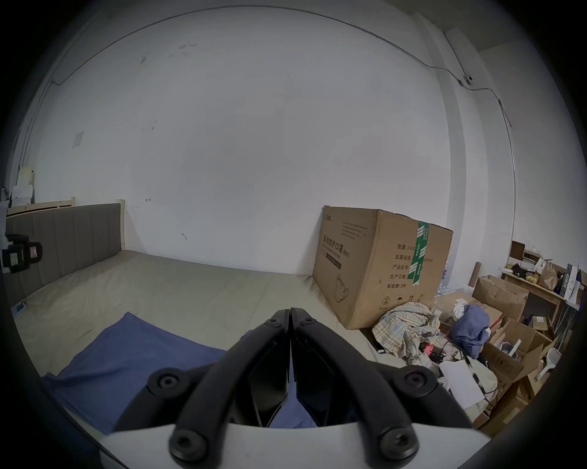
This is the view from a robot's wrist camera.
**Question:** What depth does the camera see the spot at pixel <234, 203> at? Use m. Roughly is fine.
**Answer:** Relative to the camera, the spot at pixel <234, 203> sits at a depth of 1.06 meters.

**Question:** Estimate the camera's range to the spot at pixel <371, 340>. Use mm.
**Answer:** The spot at pixel <371, 340> has a depth from the camera of 556 millimeters.

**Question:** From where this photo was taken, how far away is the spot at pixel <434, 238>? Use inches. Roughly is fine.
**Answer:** The spot at pixel <434, 238> lies at roughly 25 inches from the camera.

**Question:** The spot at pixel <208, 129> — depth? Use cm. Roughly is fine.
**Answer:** The distance from the camera to the spot at pixel <208, 129> is 94 centimeters.

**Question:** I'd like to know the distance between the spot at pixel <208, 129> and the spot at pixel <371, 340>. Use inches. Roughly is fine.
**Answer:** The straight-line distance between the spot at pixel <208, 129> and the spot at pixel <371, 340> is 58 inches.

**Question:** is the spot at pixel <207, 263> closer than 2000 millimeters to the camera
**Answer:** Yes

